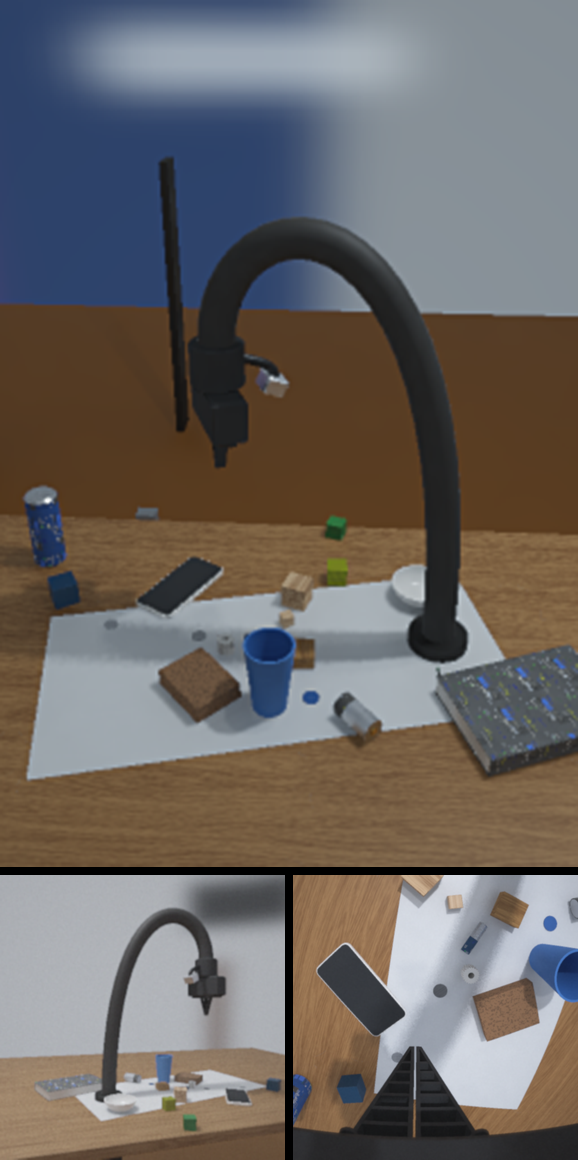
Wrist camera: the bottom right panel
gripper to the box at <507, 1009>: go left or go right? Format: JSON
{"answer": "right"}
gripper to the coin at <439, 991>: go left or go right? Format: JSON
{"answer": "right"}
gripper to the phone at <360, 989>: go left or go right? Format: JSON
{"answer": "left"}
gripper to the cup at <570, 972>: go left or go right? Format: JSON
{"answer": "right"}
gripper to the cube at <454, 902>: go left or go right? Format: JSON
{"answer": "right"}
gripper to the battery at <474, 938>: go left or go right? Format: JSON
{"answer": "right"}
